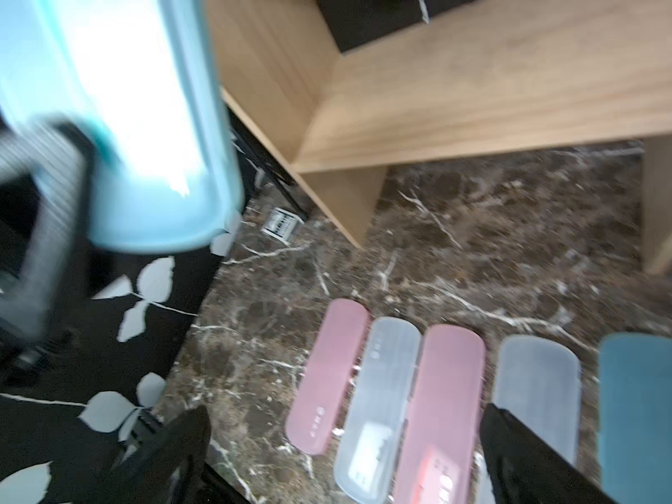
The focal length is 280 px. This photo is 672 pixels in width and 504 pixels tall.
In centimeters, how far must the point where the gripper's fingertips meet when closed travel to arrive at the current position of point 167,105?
11.6

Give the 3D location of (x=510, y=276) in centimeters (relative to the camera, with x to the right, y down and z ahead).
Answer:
(23.7, 3.2, 37.9)

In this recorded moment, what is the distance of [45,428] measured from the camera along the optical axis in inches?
20.73

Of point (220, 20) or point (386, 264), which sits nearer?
point (220, 20)

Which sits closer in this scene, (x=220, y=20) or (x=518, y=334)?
(x=220, y=20)

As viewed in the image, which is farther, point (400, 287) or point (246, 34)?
point (400, 287)

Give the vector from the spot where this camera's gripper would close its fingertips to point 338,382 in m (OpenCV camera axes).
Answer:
(0.002, 0.134, 0.334)

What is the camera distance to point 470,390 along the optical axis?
335 millimetres

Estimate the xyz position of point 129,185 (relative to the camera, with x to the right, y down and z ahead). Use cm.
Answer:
(-8.0, -2.4, 11.1)

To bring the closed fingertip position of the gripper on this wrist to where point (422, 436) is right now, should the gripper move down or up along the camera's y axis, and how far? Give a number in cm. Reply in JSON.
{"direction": "down", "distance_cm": 16.0}

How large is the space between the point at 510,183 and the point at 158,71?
0.480m

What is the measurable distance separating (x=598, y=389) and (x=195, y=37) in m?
0.418

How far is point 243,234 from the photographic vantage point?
29.61 inches

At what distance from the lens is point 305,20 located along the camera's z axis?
1.221 ft

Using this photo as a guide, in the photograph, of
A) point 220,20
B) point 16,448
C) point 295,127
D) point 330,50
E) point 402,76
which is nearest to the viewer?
point 220,20

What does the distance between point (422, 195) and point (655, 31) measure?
1.058 ft

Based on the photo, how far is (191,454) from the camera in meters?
0.084

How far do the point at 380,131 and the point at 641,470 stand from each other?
383 millimetres

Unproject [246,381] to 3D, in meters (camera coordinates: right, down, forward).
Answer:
(-0.167, 0.228, 0.530)

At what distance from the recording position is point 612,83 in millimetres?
205

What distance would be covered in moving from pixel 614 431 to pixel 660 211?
0.697 feet

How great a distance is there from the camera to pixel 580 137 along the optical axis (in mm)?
201

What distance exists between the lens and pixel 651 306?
294 mm

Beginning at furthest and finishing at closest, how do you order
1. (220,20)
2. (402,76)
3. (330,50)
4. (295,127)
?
(330,50)
(295,127)
(402,76)
(220,20)

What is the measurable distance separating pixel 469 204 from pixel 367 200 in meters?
0.177

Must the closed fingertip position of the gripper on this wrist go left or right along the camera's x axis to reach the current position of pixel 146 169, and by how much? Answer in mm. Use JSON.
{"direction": "left", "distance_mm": 74}

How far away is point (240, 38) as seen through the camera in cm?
30.0
